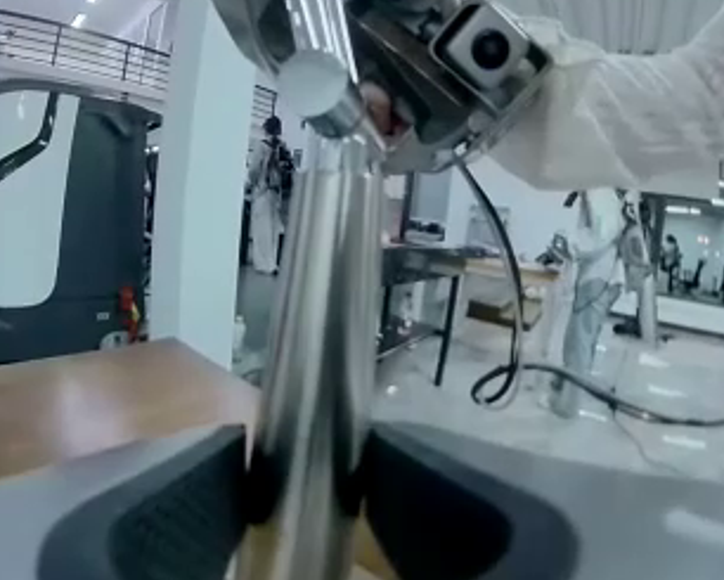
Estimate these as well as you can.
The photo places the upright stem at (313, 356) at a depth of 8.2 centimetres.
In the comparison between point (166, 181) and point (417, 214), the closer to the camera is point (166, 181).
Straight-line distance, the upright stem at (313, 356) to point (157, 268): 116.1 centimetres.
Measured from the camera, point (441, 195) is 590.6 centimetres away.
